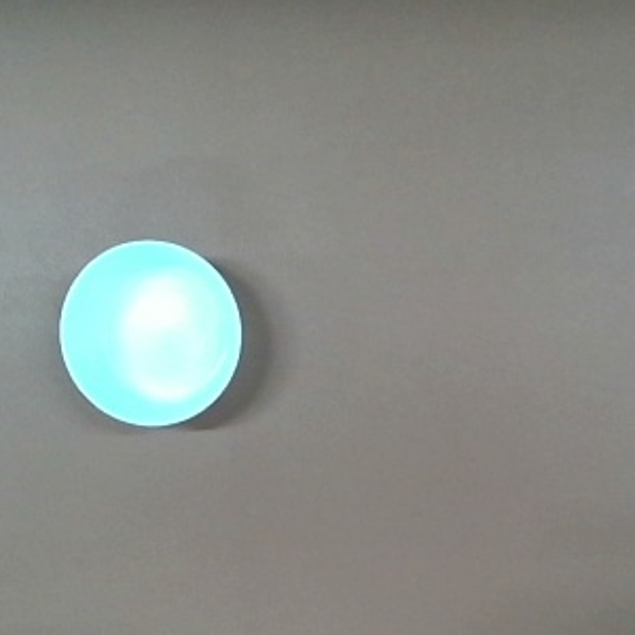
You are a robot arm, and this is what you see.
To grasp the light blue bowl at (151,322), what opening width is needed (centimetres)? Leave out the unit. 11.8
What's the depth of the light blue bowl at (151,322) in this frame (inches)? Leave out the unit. 22.1
